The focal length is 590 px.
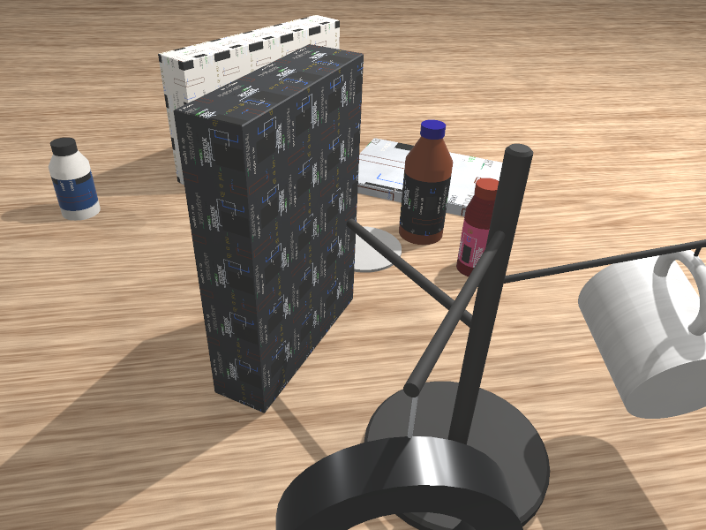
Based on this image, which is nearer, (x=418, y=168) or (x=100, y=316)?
(x=100, y=316)

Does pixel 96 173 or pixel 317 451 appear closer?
pixel 317 451

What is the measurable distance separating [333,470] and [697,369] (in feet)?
0.93

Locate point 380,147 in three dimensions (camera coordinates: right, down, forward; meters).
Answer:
(0.046, -0.196, 0.985)

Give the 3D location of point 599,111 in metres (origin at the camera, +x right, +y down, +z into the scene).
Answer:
(0.501, -0.311, 1.202)

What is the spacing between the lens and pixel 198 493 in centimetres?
47.5

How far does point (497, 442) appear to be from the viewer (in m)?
0.51

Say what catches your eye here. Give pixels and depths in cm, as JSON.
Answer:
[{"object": "bottle", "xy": [425, 186], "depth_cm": 73.0}, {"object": "mug", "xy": [651, 332], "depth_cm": 41.4}, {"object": "box", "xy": [273, 214], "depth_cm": 45.1}]

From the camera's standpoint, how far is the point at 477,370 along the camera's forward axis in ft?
1.44

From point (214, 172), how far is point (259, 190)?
3.3cm

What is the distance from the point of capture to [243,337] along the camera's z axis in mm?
497

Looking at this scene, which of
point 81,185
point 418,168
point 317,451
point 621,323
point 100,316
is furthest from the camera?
point 81,185

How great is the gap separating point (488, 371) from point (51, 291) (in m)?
0.49

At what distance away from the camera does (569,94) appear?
50.33 inches

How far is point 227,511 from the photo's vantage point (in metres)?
0.46

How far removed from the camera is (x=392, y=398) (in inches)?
21.42

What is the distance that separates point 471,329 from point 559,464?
178mm

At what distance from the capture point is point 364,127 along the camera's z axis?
1093mm
